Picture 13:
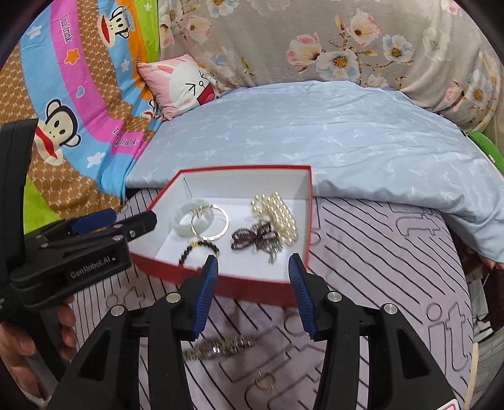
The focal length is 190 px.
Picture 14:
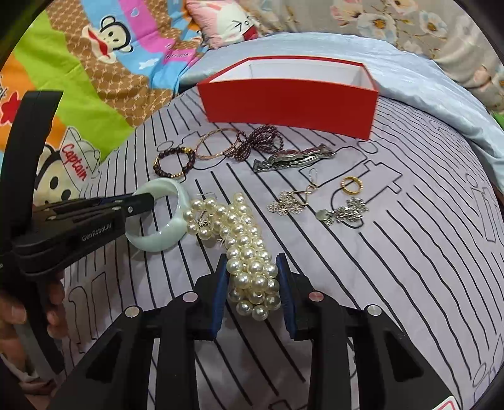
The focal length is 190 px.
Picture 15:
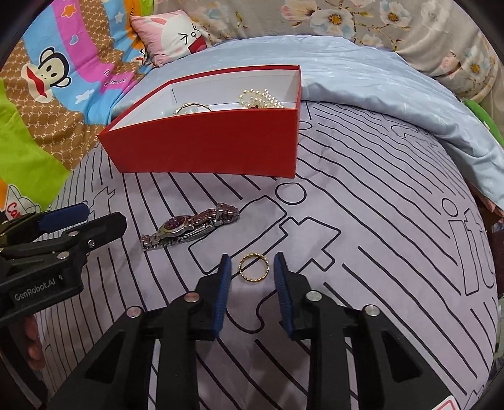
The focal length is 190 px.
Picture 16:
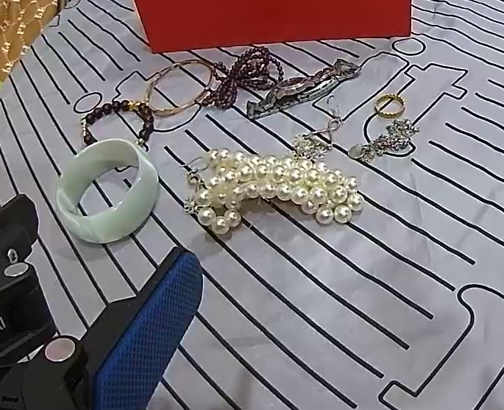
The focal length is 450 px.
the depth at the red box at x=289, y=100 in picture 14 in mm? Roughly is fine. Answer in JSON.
{"value_mm": 197}

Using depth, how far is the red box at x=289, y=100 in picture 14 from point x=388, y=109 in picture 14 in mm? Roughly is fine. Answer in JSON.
{"value_mm": 192}

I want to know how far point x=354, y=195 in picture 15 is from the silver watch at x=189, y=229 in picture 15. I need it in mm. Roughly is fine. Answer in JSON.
{"value_mm": 137}

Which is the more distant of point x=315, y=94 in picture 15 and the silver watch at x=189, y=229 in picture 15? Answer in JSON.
{"value": "point x=315, y=94 in picture 15"}

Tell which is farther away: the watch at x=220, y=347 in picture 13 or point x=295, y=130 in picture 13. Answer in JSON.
{"value": "point x=295, y=130 in picture 13"}

